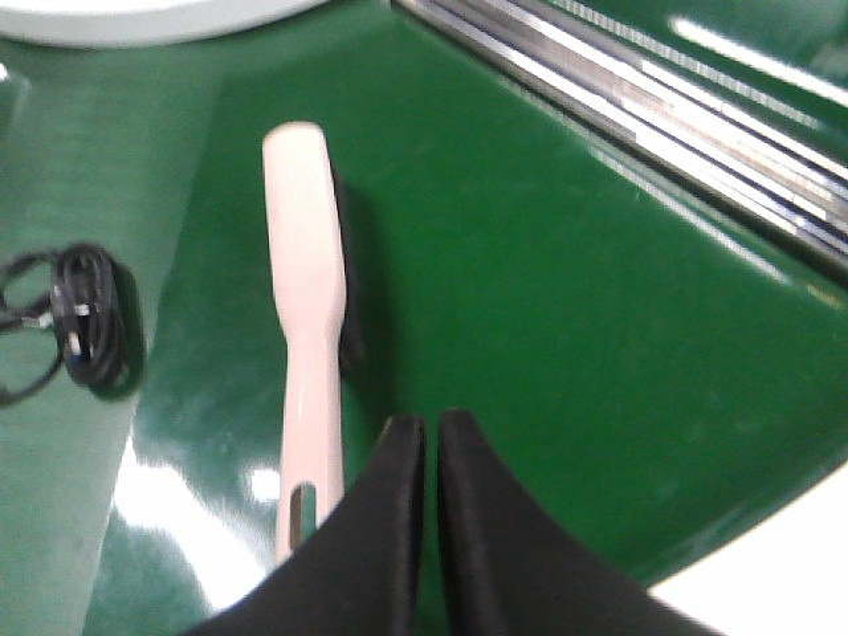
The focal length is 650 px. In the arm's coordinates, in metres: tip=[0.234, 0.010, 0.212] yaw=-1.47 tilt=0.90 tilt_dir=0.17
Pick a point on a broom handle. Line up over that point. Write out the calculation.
Broom handle: pixel (312, 439)
Spot straight below the gripper: (425, 460)
Offset right in the image ≈ -0.053 m
Offset up in the image ≈ 0.048 m
Image right, in the arm's axes = (cos(yaw), sin(yaw)) = (cos(-1.47), sin(-1.47)) = (0.101, -0.995)
Image up, in the arm's axes = (-sin(yaw), cos(yaw)) = (0.995, 0.101)
Move = offset right * image right + offset up * image up = -0.053 * (0.101, -0.995) + 0.048 * (0.995, 0.101) = (0.042, 0.058) m
Goal = tip + move = (0.234, 0.010) + (0.042, 0.058) = (0.276, 0.068) m
Distance to move = sqrt(0.042^2 + 0.058^2) = 0.072 m
Lined up to begin with (within 0.02 m)? 0.072 >= 0.02, so no
